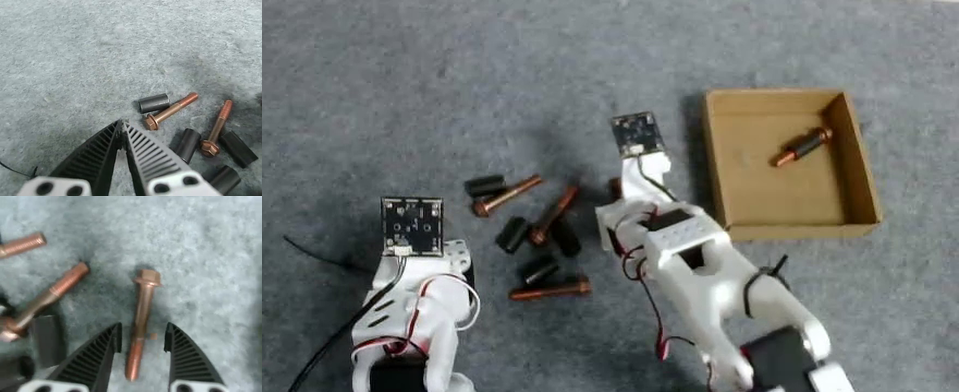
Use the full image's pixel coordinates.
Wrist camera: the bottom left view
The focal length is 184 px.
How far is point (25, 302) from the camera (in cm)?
13.3
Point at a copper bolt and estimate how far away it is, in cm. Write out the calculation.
Position in the image: (143, 315)
Endpoints: (125, 369), (150, 269)
Span in pixels = sqrt((150 - 125)**2 + (369 - 269)**2) = 103 px
Physical span ~ 6.9 cm
Depth = focal length * physical span / span in pixels = 184 * 6.9 / 103 = 12.3 cm
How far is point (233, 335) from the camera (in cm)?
12.1
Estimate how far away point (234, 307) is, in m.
0.12
